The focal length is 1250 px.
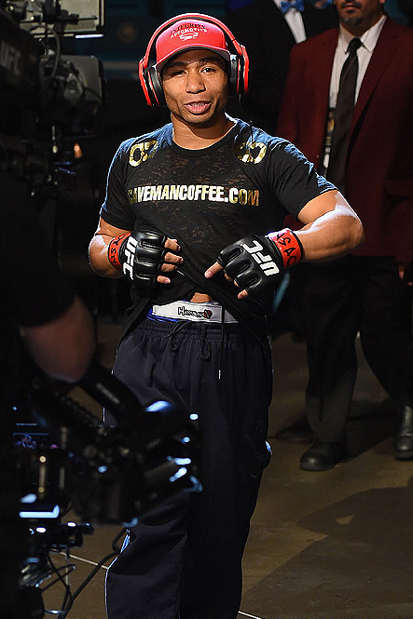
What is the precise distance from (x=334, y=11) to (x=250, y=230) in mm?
3915

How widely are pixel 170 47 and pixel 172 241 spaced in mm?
592

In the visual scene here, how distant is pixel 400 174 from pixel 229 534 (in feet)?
9.50

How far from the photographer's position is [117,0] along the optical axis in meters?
10.0

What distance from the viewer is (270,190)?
371 centimetres

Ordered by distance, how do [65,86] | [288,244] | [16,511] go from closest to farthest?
[16,511] < [65,86] < [288,244]

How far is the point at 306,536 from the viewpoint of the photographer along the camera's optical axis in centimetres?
511

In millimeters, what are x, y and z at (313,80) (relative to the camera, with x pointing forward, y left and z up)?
(6166, -525, 1123)

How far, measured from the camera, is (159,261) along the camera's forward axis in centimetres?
353

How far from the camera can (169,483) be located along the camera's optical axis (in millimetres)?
2348

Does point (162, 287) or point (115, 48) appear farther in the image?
point (115, 48)

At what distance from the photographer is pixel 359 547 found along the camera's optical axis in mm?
4962

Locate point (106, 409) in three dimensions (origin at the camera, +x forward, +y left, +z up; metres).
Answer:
(2.47, 0.20, -0.20)

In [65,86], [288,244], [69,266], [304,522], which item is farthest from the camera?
[69,266]

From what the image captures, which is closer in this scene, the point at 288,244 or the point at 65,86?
the point at 65,86

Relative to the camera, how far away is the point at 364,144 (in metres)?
6.04

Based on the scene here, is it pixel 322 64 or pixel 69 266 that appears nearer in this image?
pixel 322 64

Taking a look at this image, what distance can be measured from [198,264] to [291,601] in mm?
1472

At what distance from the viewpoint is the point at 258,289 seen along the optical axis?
3.42m

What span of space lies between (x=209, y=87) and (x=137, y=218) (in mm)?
451

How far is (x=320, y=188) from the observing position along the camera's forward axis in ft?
11.9

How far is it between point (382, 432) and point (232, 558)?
2995mm

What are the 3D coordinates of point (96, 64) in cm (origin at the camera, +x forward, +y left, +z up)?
(278, 24, 54)
